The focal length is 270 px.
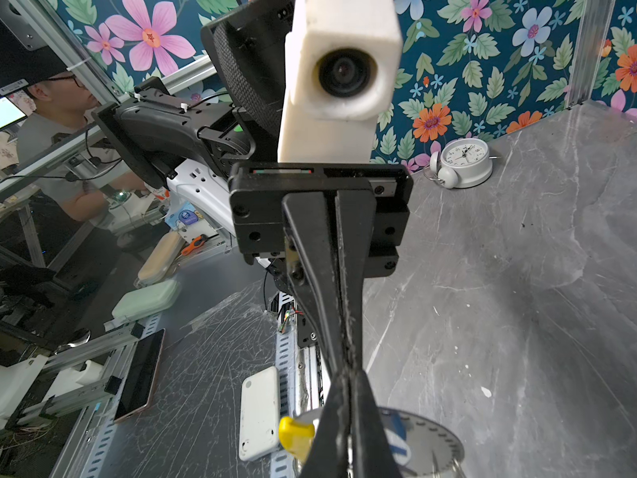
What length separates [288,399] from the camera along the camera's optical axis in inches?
17.68

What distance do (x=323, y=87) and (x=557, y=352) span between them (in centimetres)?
43.5

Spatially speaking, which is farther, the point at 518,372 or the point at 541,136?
the point at 541,136

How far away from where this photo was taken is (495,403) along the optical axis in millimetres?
327

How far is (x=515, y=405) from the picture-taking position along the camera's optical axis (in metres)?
0.316

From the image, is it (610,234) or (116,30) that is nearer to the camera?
(610,234)

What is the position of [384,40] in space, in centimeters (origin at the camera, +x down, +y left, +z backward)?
(-6.1, -2.2, -8.4)

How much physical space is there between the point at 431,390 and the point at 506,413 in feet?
0.297

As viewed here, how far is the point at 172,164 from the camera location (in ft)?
1.362

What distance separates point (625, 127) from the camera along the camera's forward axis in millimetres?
490

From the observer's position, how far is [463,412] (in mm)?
337

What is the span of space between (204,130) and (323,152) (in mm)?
171

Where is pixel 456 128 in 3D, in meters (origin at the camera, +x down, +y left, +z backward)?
(-0.283, -0.378, -0.685)

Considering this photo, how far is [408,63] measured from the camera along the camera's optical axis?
0.586m

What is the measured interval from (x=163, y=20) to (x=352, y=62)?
0.625 meters

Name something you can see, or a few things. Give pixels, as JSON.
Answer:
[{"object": "sleeve", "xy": [296, 432]}, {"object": "blue tag", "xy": [398, 436]}]

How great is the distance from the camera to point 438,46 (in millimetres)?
567

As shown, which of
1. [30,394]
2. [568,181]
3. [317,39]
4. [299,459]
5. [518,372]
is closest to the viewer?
[299,459]
